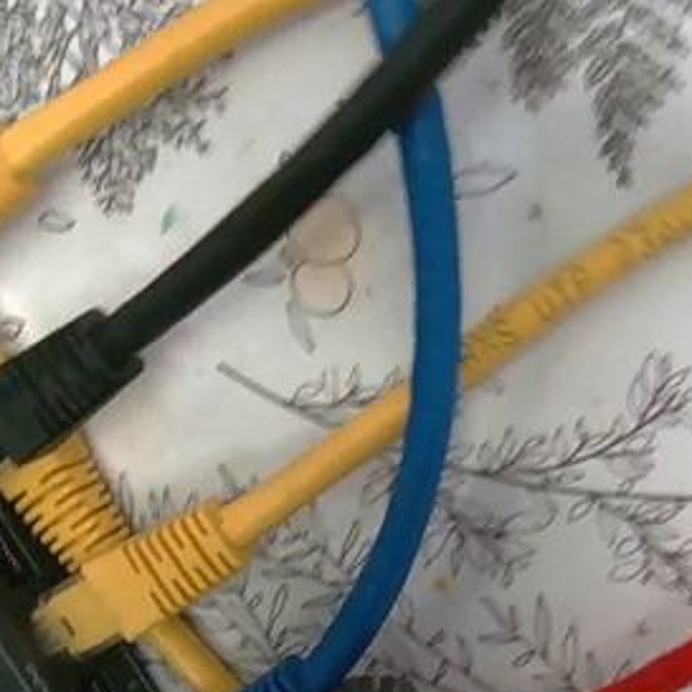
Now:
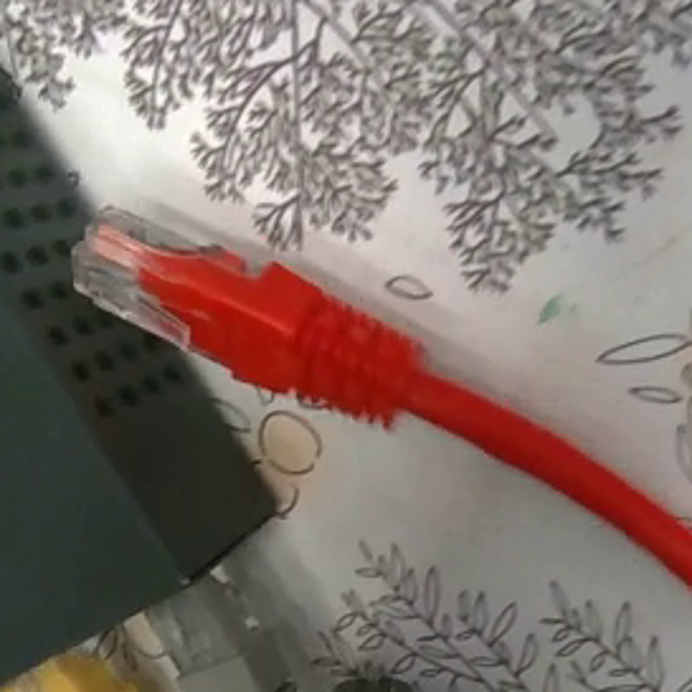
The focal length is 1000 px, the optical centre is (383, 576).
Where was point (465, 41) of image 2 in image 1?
[60, 7]
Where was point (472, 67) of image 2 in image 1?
[70, 26]
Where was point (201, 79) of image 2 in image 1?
out of view
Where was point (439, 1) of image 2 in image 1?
out of view
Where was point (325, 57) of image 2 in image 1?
out of view
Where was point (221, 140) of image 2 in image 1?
out of view
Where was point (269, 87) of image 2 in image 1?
out of view
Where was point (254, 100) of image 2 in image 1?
out of view
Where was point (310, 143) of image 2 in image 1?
out of view
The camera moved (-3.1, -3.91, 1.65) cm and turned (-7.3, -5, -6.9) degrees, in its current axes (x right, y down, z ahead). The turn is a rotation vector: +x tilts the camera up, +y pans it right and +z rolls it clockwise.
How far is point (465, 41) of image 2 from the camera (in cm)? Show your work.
Match in image 1: (60, 7)
Lens distortion: too large to triangulate
Depth by eye ≈ 10.9 cm
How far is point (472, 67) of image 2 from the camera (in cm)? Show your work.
Match in image 1: (70, 26)
Lens distortion: too large to triangulate
Depth by eye ≈ 11.0 cm
